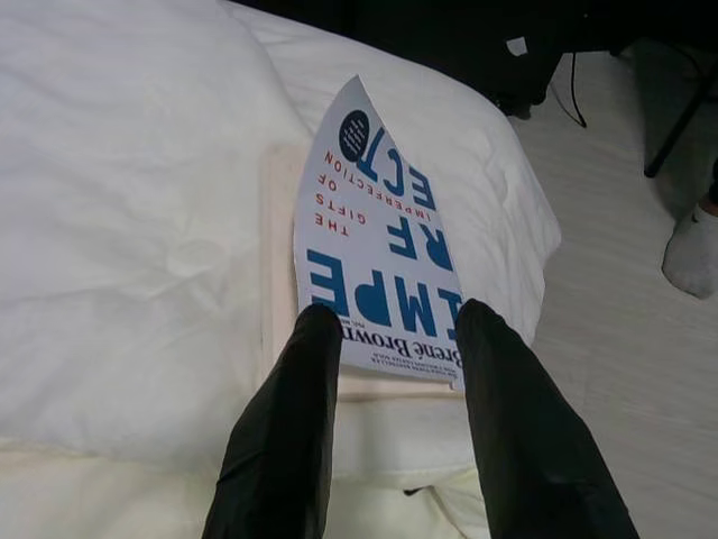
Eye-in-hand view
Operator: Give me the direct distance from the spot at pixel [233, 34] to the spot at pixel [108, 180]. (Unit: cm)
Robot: Close to 18.9 centimetres.
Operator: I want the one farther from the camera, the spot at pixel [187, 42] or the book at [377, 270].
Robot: The spot at pixel [187, 42], I'd say.
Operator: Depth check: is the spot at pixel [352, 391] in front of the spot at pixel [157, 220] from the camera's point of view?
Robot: yes
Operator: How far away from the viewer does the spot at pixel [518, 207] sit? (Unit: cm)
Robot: The depth is 46.4 centimetres.
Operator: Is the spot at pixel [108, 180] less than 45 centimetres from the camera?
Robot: yes
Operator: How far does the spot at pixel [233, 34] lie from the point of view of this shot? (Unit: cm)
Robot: Estimated at 40.4 centimetres.
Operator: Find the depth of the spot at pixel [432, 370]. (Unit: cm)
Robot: 26.7 centimetres.
